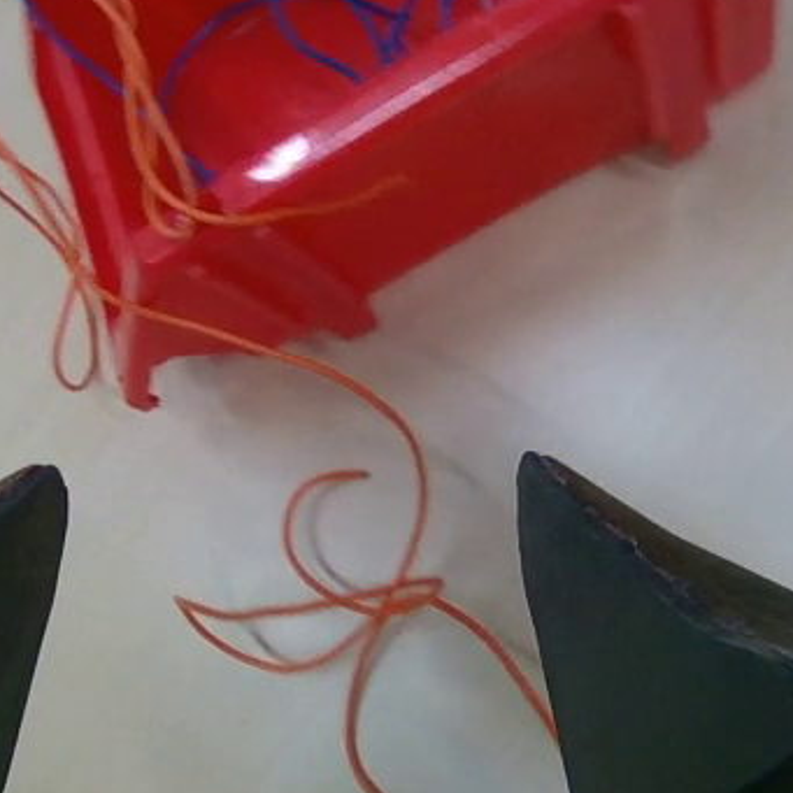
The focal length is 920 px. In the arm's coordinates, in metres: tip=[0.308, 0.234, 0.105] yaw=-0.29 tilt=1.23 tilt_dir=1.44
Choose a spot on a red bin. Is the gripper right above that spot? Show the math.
Red bin: pixel (603, 59)
Going straight down, the gripper lands at: (440, 538)
Offset right in the picture ≈ 0.055 m
Offset up in the picture ≈ 0.079 m
Picture right, in the arm's axes = (cos(yaw), sin(yaw)) = (cos(-0.29), sin(-0.29)) = (0.958, -0.286)
Picture up, in the arm's axes = (-sin(yaw), cos(yaw)) = (0.286, 0.958)
Move = offset right × picture right + offset up × picture up = 0.055 × (0.958, -0.286) + 0.079 × (0.286, 0.958) = (0.075, 0.060) m
Goal = tip + move = (0.308, 0.234) + (0.075, 0.060) = (0.383, 0.294) m
Length of the move = √(0.075² + 0.060²) = 0.096 m
Lined up (within 0.02 m)? 0.096 ≥ 0.02, so no
